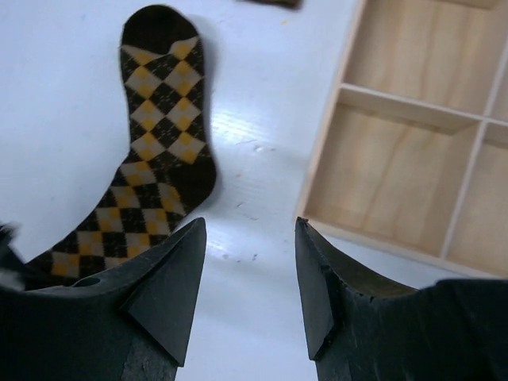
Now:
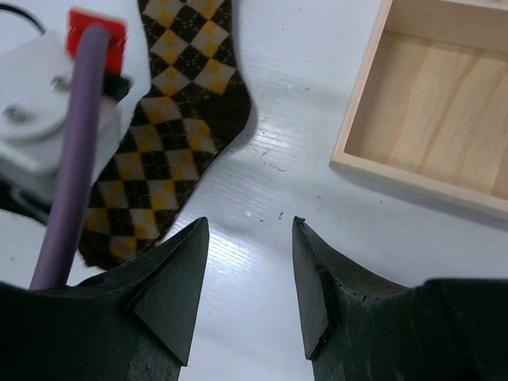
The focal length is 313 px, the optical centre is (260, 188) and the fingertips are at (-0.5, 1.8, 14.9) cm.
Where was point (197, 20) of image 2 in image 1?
[173, 96]
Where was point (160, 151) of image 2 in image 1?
[138, 208]
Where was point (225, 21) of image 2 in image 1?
[198, 100]
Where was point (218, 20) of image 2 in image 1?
[192, 98]
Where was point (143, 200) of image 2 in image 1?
[119, 250]
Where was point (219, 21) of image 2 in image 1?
[193, 99]
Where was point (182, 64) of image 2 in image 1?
[158, 132]
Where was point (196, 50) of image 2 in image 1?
[171, 122]
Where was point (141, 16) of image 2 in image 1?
[122, 87]
